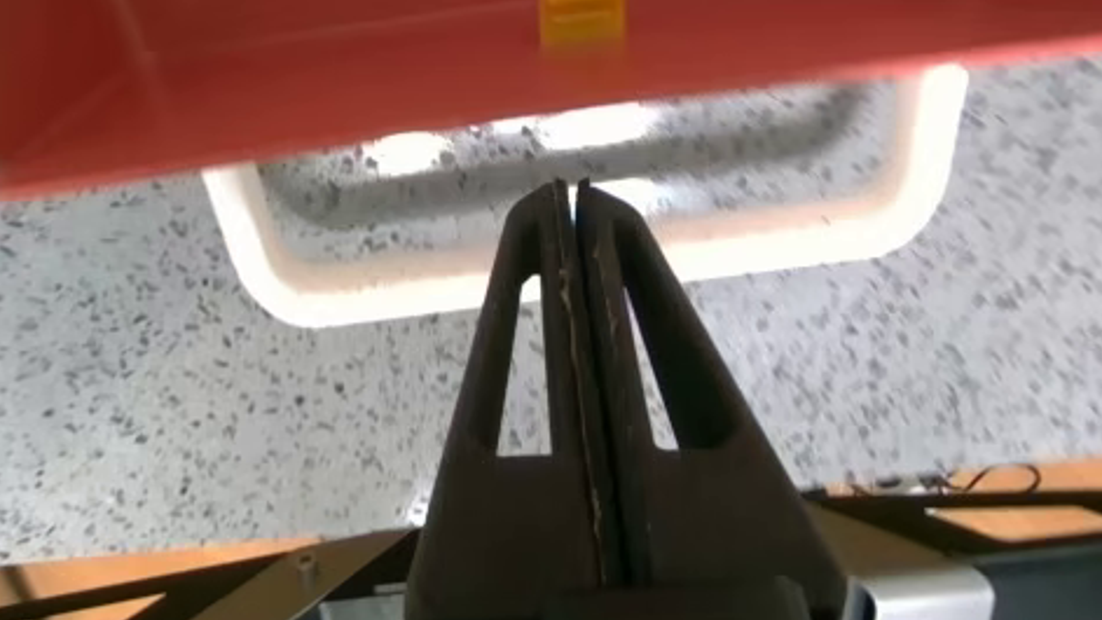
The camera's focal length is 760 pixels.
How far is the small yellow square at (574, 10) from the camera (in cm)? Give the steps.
Real span ~ 1.5 cm
Endpoints: (539, 13), (623, 8)
Span in the image = sqrt((623 - 539)**2 + (13 - 8)**2) = 84 px
Distance from the camera = focal length * real span / span in the image = 760 * 1.5 / 84 = 13.6 cm
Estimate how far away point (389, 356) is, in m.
0.21
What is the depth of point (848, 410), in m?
0.23
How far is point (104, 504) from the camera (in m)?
0.23
